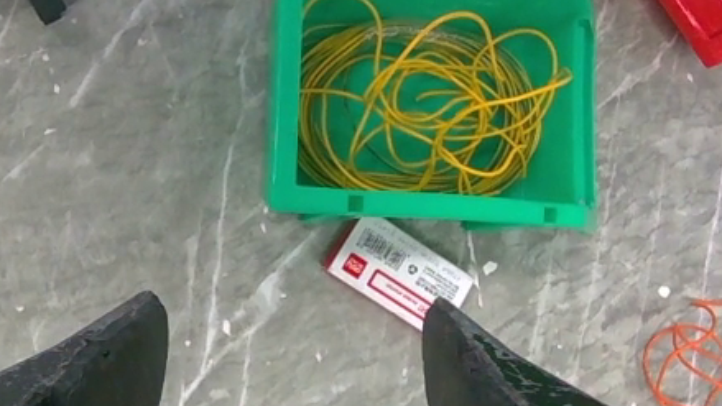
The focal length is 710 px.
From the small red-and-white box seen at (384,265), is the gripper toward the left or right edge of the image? Left
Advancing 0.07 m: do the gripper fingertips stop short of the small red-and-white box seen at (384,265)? Yes
